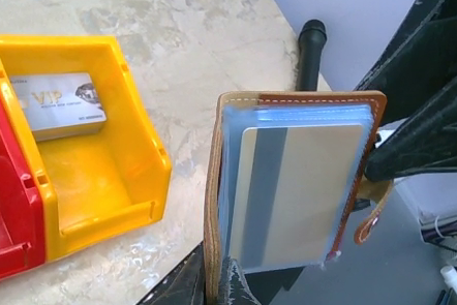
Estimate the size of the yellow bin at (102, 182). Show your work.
Physical size: about 17.9 cm
Edges: (53, 36), (116, 233)
Apparent size = sqrt((116 - 53)^2 + (233 - 36)^2) = 207 px
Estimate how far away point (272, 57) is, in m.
0.663
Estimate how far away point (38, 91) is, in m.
0.367
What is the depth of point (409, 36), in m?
0.188
